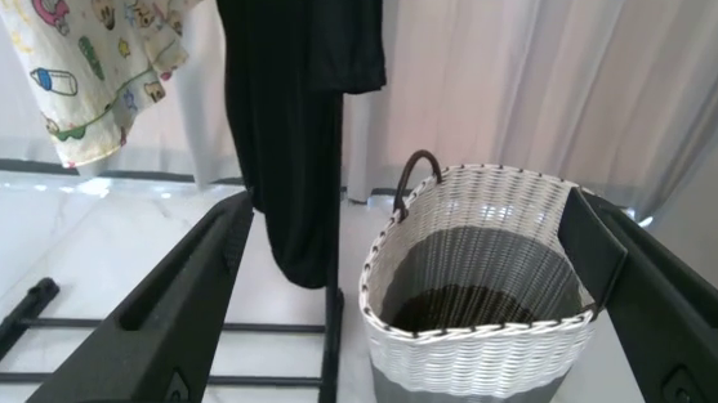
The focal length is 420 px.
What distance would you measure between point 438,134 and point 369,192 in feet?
1.028

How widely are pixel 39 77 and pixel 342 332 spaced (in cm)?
75.7

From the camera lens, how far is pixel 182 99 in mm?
1363

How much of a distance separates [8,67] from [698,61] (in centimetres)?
215.9

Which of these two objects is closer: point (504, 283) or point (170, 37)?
point (170, 37)

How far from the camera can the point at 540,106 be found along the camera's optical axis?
1.325 m

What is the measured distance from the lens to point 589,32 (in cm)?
118.6

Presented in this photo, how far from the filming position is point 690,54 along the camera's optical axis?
124.0 cm

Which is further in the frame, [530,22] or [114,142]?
[530,22]

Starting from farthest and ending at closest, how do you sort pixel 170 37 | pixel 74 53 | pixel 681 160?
pixel 681 160 → pixel 170 37 → pixel 74 53

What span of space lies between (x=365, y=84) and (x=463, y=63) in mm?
982

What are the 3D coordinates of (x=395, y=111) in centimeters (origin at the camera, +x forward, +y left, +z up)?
(138.3, -12.1, 29.8)

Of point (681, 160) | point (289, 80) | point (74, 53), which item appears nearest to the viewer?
point (74, 53)

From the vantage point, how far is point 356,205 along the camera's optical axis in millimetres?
1455

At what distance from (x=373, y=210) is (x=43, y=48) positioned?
3.581ft

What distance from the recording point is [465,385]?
0.524 m

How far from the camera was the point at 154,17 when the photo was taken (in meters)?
0.641

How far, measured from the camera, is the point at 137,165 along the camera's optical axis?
1508 millimetres

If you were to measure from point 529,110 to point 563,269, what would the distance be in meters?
0.695

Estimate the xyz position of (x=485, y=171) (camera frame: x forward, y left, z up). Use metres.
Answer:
(0.781, -0.240, 0.056)

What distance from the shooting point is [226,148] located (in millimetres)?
1478

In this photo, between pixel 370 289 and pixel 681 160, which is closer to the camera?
pixel 370 289

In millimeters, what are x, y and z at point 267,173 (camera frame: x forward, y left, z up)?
(664, 143, 44)
